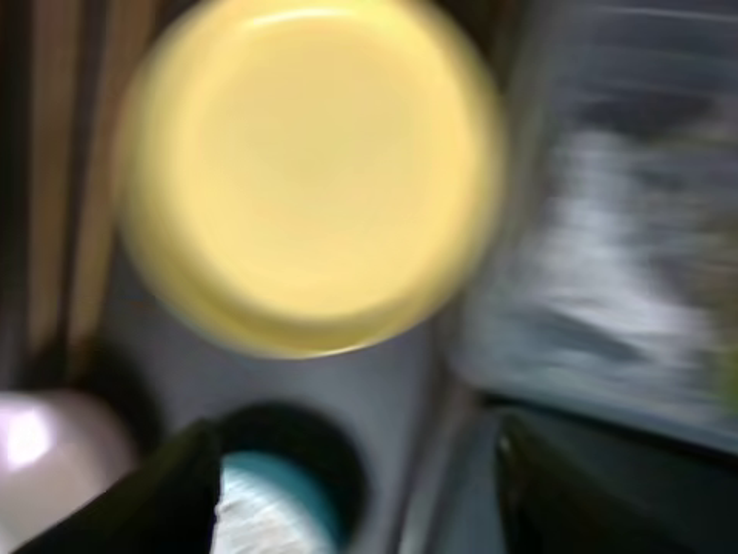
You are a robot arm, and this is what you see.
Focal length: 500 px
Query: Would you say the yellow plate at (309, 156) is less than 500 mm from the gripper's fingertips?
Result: Yep.
